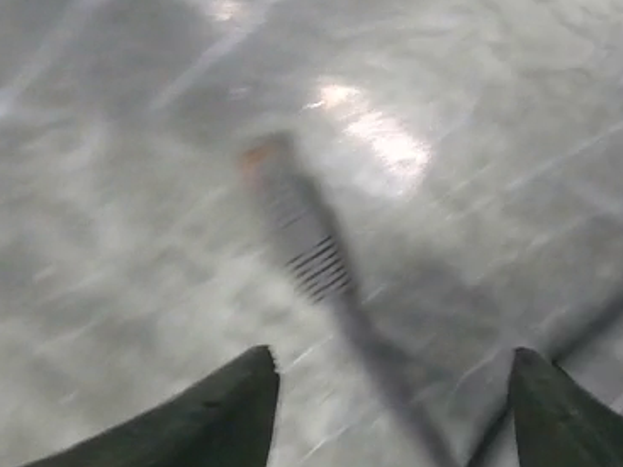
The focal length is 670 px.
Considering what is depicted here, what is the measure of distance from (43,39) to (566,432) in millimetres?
169

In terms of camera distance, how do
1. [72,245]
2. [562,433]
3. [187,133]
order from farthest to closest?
[72,245] → [187,133] → [562,433]

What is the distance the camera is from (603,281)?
0.151 meters

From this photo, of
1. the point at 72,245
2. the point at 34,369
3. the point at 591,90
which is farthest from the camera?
the point at 34,369

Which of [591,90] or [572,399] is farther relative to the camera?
[591,90]

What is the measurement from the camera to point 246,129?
177 mm

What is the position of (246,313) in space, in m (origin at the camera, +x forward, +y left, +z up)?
(0.194, 0.018, -0.023)

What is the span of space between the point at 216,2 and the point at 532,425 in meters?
0.123

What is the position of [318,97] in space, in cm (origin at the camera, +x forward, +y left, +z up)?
(16.7, -0.2, 3.3)

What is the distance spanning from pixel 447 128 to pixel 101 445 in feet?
0.334

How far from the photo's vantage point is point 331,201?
0.173m

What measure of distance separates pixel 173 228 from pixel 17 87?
58 millimetres

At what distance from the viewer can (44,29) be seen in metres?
0.193

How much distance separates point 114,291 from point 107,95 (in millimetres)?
57

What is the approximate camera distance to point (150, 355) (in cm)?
21.2

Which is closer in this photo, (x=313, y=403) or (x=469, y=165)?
(x=469, y=165)

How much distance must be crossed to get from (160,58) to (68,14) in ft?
0.092

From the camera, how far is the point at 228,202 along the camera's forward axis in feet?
0.608

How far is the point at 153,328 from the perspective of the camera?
0.685 feet

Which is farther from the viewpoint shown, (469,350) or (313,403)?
(313,403)

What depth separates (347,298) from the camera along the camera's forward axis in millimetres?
179

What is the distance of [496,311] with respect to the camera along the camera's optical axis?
0.536 ft

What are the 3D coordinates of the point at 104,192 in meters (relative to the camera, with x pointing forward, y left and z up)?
(0.201, 0.058, 0.011)
